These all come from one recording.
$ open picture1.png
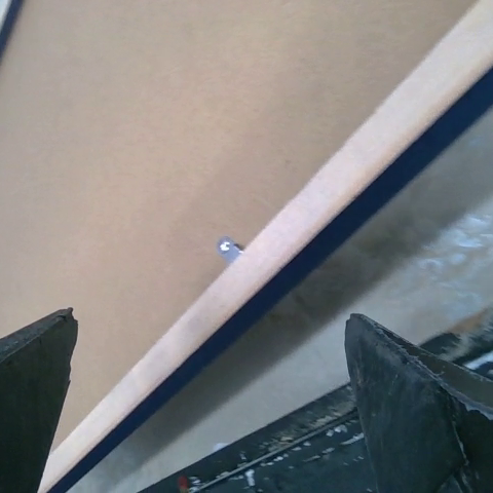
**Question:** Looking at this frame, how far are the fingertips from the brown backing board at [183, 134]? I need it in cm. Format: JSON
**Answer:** {"estimate_cm": 16.3}

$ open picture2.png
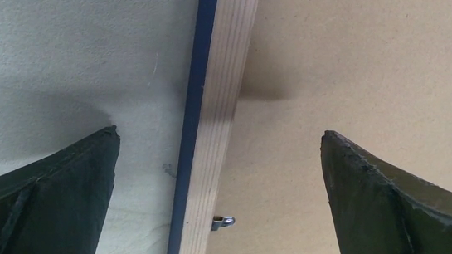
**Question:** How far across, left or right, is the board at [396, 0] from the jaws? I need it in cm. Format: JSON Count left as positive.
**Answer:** {"left_cm": -8.4}

